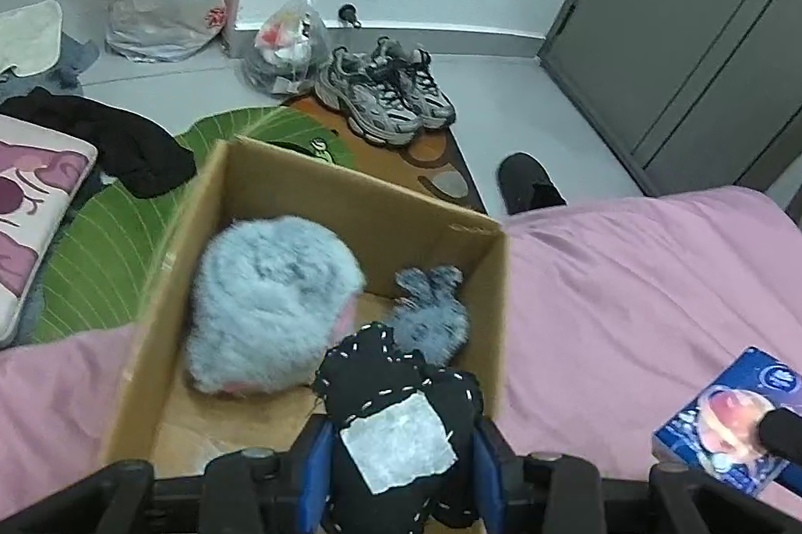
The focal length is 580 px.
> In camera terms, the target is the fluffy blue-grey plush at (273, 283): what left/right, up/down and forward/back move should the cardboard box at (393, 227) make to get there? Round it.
6 centimeters left / 3 centimeters down / 3 centimeters back.
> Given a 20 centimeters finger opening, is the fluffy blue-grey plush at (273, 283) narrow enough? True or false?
True.
